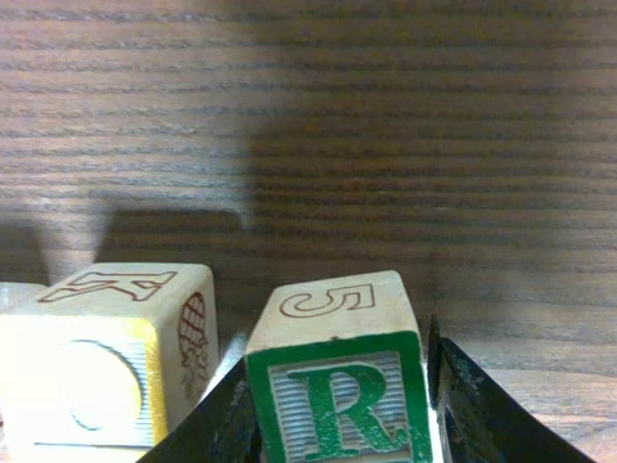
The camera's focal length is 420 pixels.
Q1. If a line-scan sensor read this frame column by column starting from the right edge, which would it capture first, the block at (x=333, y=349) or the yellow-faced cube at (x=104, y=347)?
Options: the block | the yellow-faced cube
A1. the block

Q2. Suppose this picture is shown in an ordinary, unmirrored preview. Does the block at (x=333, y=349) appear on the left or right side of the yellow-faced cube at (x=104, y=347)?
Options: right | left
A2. right

